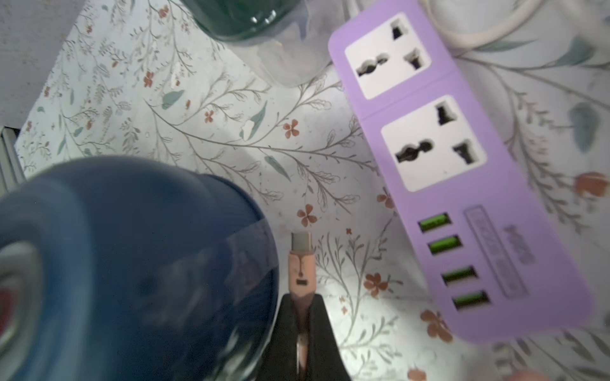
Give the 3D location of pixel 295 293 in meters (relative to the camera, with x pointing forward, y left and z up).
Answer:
(0.091, 0.003, -0.043)

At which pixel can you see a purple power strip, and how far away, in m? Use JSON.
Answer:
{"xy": [462, 184], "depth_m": 0.093}

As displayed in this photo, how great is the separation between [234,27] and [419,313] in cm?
17.1

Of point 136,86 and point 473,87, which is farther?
point 136,86

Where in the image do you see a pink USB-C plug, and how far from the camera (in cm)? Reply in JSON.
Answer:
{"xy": [301, 264], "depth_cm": 9.3}

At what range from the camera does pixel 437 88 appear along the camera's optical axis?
101 millimetres

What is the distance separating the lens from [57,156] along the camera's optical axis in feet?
0.983

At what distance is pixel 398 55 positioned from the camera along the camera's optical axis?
110mm

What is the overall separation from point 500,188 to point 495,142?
1.8 centimetres

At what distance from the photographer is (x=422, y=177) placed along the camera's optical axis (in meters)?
0.099

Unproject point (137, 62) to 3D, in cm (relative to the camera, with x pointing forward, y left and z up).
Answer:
(25.2, 19.5, 13.7)

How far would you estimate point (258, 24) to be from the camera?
10.4cm

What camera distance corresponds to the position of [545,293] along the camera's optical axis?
0.261ft

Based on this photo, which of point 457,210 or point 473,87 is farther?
point 473,87

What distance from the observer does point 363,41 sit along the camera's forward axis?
0.385 feet

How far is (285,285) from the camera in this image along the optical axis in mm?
150

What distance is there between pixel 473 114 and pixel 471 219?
0.142 ft

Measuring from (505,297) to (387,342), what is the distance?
66mm

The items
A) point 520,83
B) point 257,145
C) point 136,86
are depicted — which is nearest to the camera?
point 520,83
